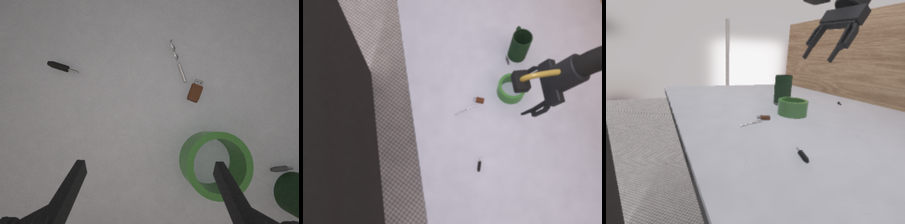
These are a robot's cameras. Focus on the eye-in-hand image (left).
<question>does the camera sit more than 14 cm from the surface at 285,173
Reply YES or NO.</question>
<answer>YES</answer>
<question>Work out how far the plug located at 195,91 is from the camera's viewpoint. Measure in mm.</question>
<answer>295 mm</answer>
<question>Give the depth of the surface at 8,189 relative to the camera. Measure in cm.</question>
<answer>27.6 cm</answer>
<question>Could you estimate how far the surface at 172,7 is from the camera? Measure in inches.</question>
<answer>12.5 in</answer>
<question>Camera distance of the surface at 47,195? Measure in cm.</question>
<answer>27.9 cm</answer>
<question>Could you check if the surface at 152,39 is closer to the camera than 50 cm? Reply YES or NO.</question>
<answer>YES</answer>
